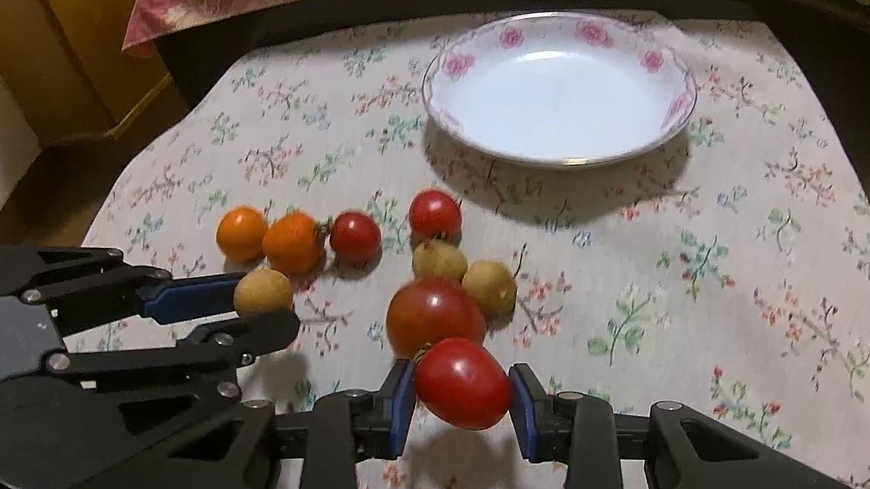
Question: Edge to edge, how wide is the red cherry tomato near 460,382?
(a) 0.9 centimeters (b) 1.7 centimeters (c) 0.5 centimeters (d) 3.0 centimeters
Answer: (d) 3.0 centimeters

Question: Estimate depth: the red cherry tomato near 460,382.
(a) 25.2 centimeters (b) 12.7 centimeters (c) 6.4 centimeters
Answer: (b) 12.7 centimeters

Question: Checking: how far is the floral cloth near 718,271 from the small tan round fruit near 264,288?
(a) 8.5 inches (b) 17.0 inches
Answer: (a) 8.5 inches

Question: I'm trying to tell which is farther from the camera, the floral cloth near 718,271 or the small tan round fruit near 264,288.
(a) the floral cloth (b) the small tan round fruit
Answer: (a) the floral cloth

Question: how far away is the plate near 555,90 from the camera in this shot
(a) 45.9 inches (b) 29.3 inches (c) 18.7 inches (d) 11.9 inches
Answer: (d) 11.9 inches

